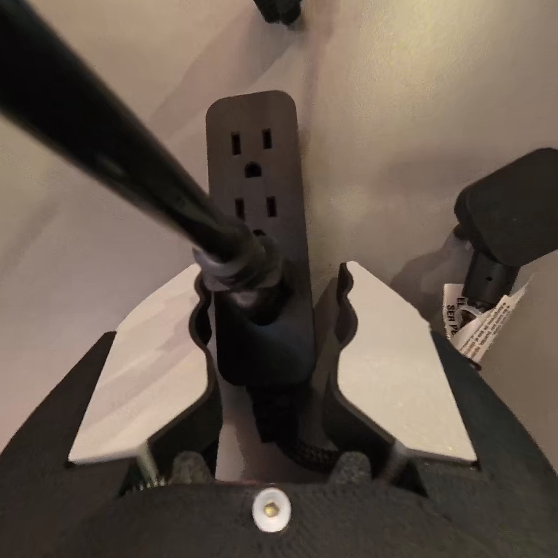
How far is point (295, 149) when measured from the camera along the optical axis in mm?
134

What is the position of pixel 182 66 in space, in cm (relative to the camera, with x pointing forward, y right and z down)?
(16.6, -5.0, -10.9)

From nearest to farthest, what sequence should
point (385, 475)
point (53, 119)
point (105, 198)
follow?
point (53, 119), point (385, 475), point (105, 198)

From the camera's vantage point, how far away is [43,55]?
0.108 ft

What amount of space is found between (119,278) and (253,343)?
3.00 inches

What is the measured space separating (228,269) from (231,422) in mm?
92

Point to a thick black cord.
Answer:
(62,108)

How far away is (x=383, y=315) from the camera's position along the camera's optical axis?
0.095m

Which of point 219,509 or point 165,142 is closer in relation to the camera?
point 219,509

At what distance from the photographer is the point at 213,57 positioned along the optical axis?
6.57 inches

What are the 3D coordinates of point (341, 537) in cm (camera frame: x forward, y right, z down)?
(4.5, 0.9, 3.8)

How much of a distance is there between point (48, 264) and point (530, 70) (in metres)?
0.258

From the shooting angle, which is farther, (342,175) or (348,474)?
(342,175)

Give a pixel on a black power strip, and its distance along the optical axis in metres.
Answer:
[256,145], 0.134 metres

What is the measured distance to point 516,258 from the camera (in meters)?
0.109

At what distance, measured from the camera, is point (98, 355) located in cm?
8.0

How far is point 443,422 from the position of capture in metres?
0.065

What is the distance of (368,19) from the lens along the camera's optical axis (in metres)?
0.171

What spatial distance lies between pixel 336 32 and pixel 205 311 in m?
0.163
